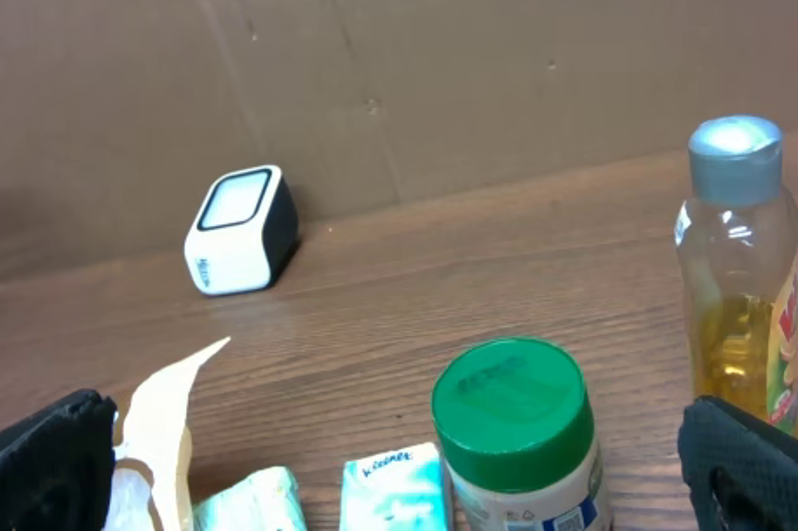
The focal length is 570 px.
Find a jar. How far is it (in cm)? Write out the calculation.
Pixel: (511, 403)
Edges: (445, 457), (593, 425)
Apparent size = √((593 - 445)² + (457 - 425)²) = 151 px
Actual size ≈ 6.1 cm
Distance from the camera = focal length · actual size / apparent size = 570 · 6.1 / 151 = 23.0 cm
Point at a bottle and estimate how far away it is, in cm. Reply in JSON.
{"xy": [739, 232], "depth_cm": 21.1}
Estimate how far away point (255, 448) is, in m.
0.367
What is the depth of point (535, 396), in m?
0.230
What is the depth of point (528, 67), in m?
0.568
